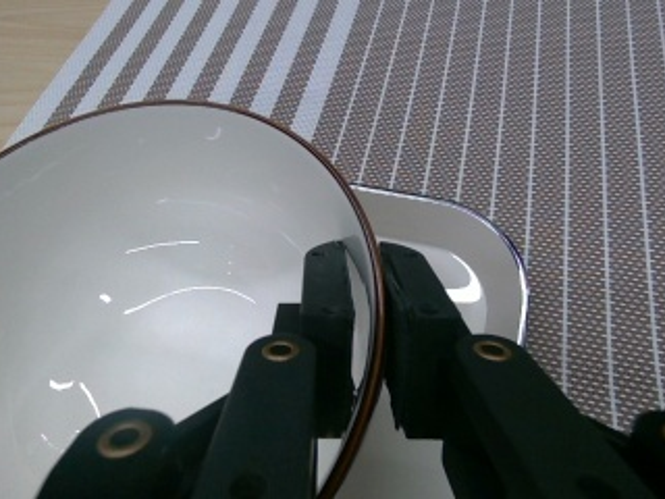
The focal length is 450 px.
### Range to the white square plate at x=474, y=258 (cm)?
15.0

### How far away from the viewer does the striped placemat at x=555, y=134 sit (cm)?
18.2

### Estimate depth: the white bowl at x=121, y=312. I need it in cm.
14.2

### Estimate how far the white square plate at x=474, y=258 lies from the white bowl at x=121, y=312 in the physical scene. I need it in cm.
11.6

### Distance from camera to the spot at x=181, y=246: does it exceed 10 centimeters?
Yes.

